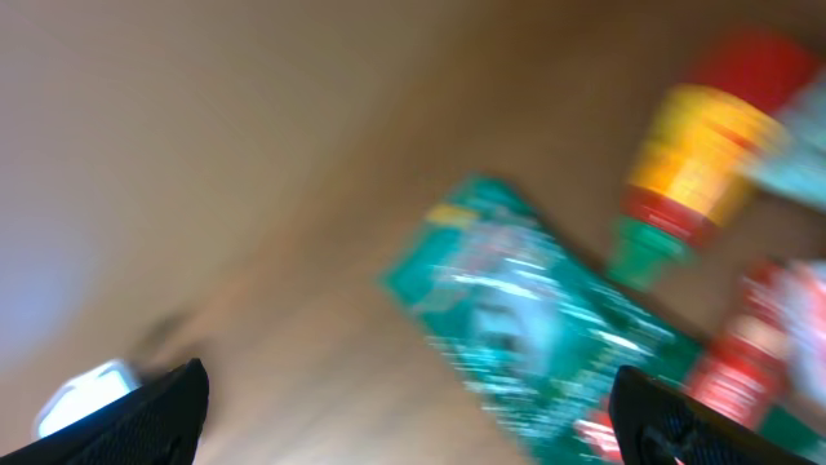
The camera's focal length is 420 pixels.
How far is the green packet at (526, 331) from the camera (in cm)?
32.3
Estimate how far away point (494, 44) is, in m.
0.44
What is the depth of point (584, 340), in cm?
29.4
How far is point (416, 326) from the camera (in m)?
0.37
